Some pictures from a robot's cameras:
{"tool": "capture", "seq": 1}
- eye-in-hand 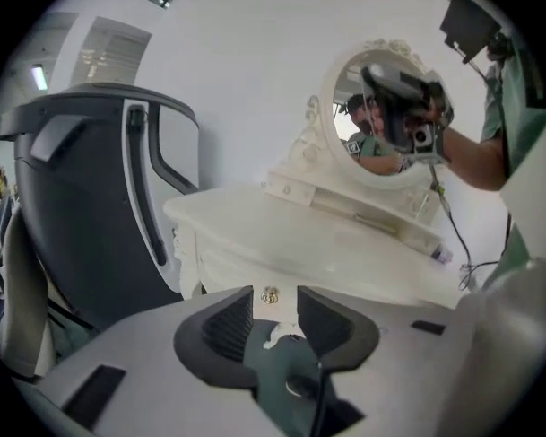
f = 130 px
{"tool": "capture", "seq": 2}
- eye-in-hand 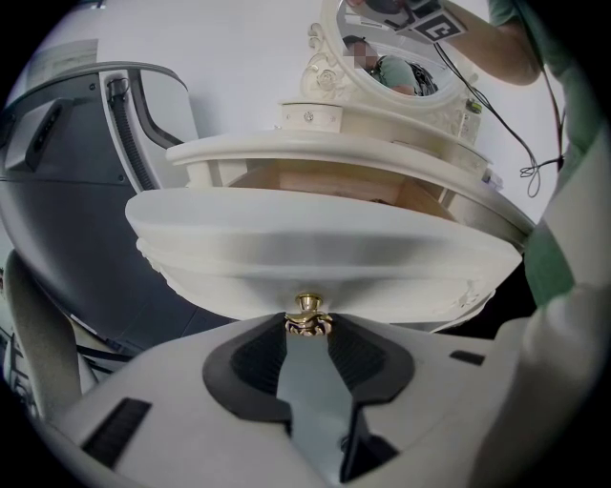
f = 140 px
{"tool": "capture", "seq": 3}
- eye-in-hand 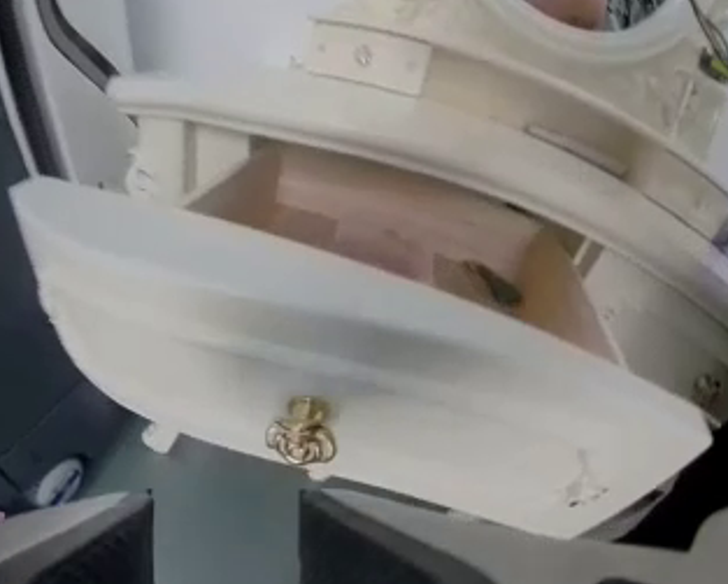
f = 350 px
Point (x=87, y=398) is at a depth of 50 cm.
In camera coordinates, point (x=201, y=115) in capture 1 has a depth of 60 cm.
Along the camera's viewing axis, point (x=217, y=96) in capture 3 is 27 cm out.
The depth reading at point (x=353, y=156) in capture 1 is 46 cm.
